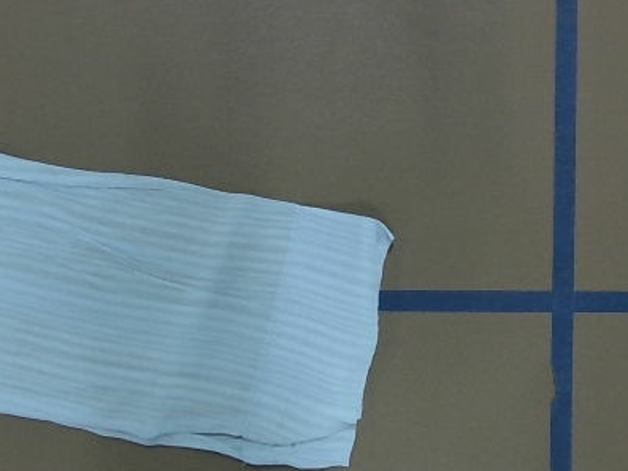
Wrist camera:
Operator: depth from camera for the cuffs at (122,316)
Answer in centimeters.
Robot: 34.1 centimeters.
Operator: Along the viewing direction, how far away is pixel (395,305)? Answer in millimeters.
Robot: 343 millimeters.
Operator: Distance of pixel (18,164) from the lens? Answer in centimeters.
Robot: 34.4 centimeters.
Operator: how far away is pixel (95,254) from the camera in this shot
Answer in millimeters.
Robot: 342 millimeters.
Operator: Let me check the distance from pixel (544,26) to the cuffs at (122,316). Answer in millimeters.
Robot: 238 millimeters.
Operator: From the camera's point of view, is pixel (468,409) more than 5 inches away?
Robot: Yes.
